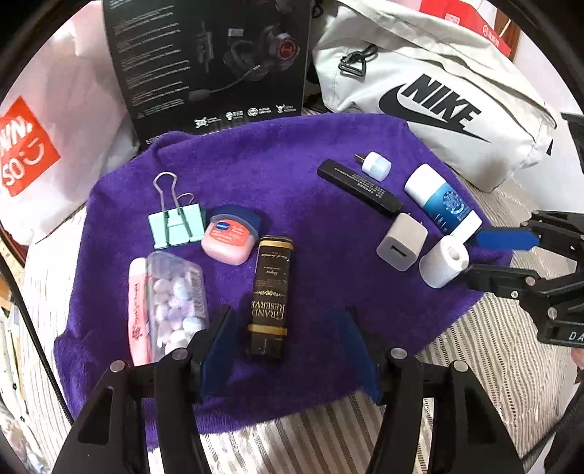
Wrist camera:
How wide do my fingers need to spread to hold the black tube in inches?
Answer: 0.8 inches
The purple towel or the black tube, which one's closer?
Answer: the black tube
Estimate how far from the lens the grey Nike bag is. Measure in inches.
Answer: 6.2 inches
what's the real distance the purple towel at (277, 160) to the grey Nike bag at (438, 91)
Measure in inches.
Answer: 8.0 inches
